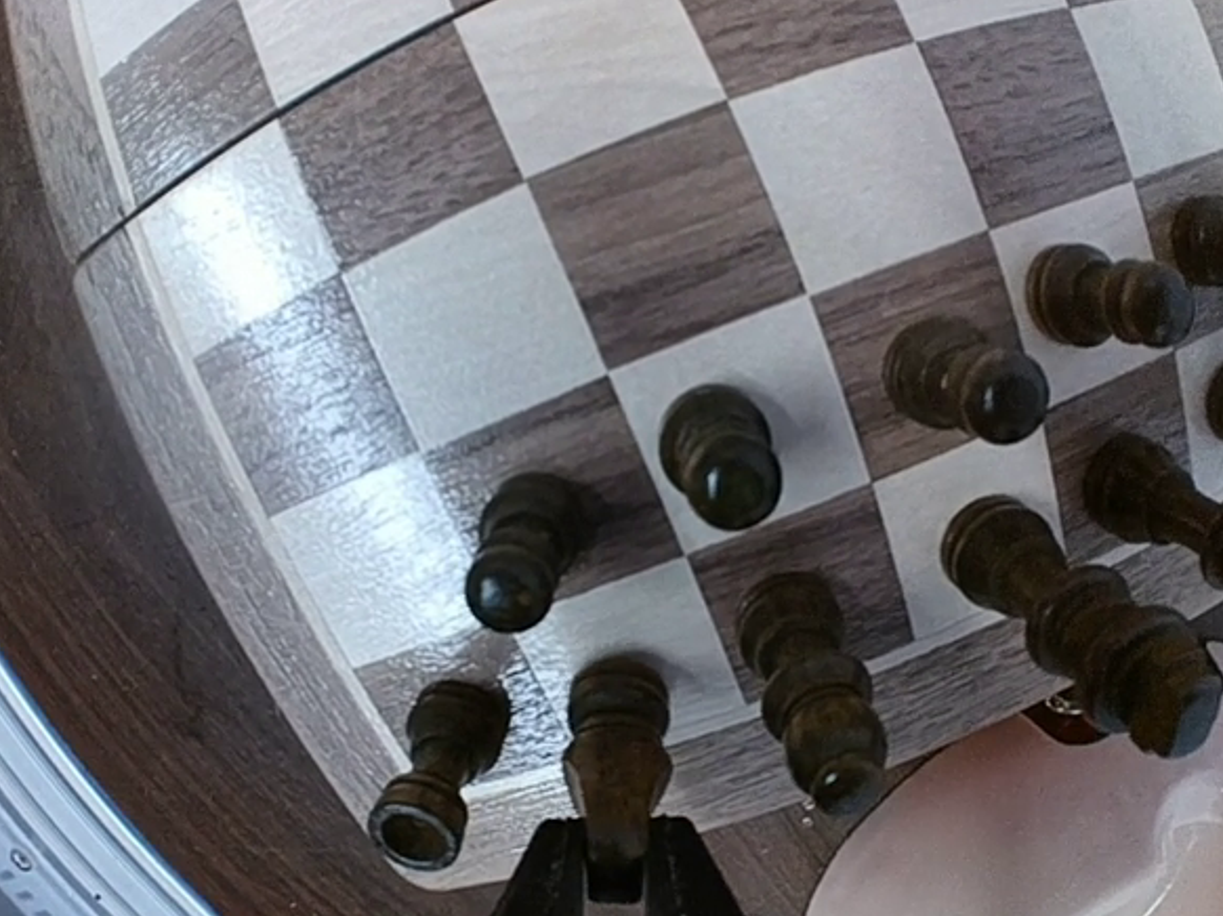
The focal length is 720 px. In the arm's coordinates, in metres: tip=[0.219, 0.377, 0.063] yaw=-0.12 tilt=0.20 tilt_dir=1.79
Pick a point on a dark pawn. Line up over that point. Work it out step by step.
Dark pawn: at (950, 379)
Spot straight below the gripper: (614, 850)
Error right in the picture ≈ 0.040 m
Error up in the picture ≈ 0.066 m
Picture right, in the arm's axes = (cos(yaw), sin(yaw)) = (cos(-0.12), sin(-0.12)) = (0.993, -0.120)
Picture up, in the arm's axes = (-sin(yaw), cos(yaw)) = (0.120, 0.993)
Move = error right · picture right + error up · picture up = 0.040 · (0.993, -0.120) + 0.066 · (0.120, 0.993) = (0.048, 0.061) m
New position = tip + move = (0.219, 0.377) + (0.048, 0.061) = (0.267, 0.438) m
Length of the move = √(0.048² + 0.061²) = 0.078 m
Already lined up (within 0.02 m)? 0.078 ≥ 0.02, so no
